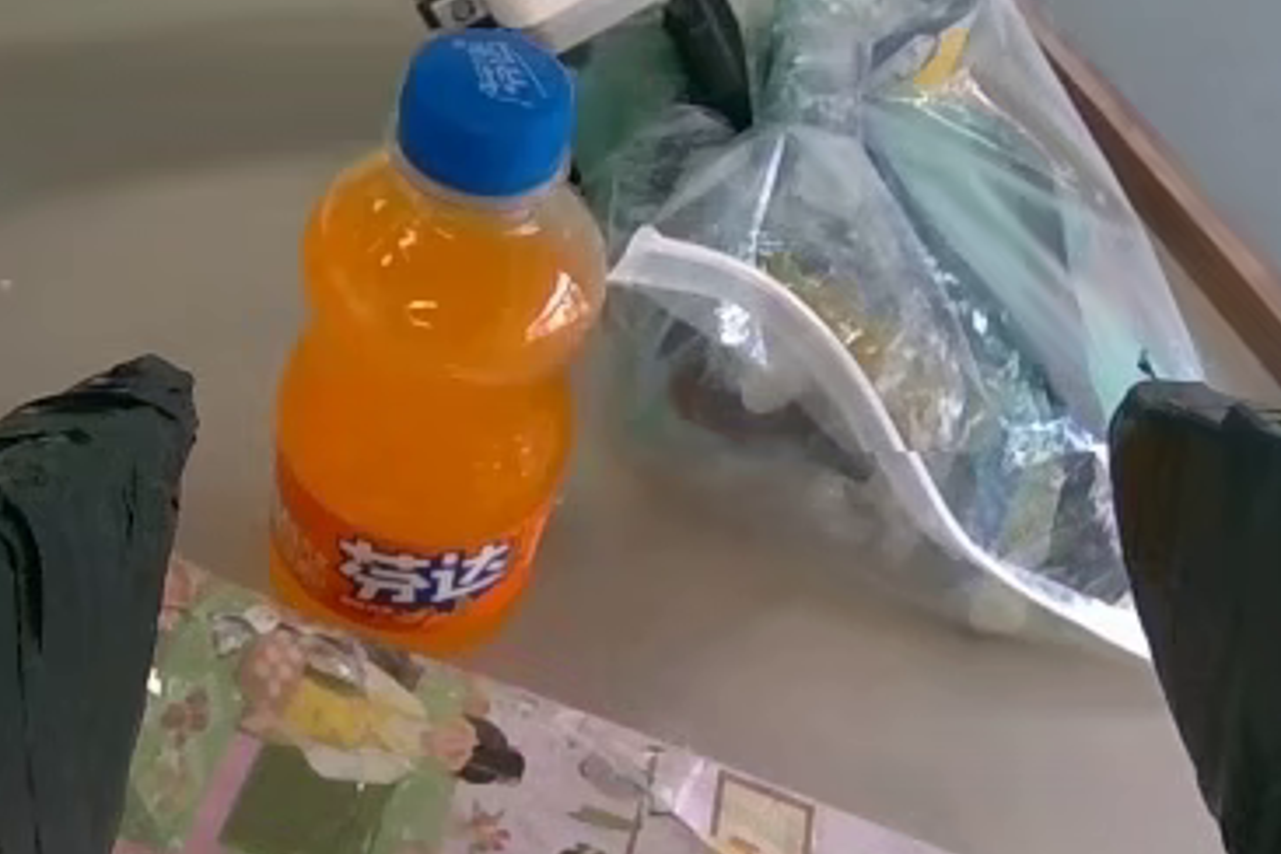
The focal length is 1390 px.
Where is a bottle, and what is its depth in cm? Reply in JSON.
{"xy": [456, 264], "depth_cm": 23.8}
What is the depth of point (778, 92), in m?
0.355
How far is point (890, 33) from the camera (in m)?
0.378
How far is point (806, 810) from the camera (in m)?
0.255
